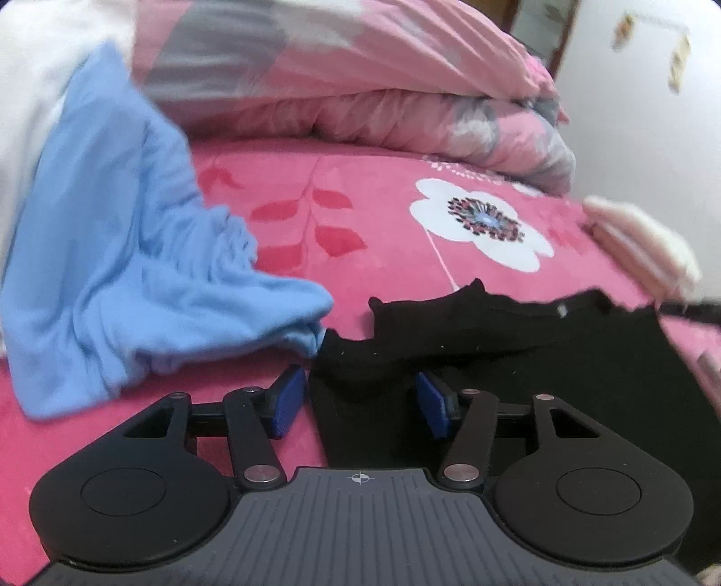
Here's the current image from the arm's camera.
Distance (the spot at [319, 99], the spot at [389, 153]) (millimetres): 160
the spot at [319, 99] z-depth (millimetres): 447
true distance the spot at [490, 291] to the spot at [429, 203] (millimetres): 179
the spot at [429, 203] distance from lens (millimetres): 430
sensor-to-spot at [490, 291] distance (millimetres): 300
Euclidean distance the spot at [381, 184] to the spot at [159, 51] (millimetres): 333
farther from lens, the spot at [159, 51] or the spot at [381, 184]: spot at [381, 184]
